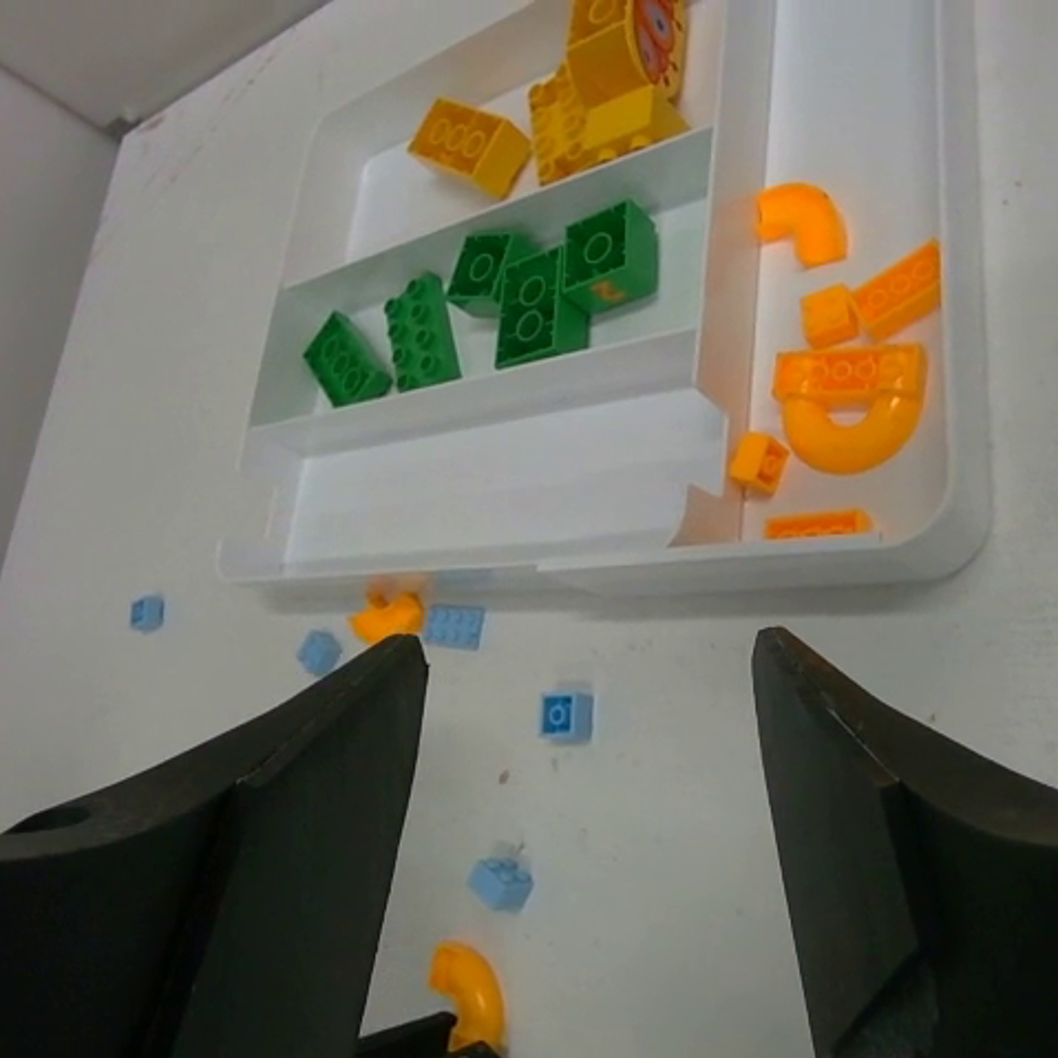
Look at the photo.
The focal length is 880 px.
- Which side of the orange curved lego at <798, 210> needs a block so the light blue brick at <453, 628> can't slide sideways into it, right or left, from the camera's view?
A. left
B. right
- A.
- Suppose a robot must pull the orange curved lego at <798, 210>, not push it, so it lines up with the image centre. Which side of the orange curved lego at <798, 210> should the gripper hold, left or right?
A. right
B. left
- B.
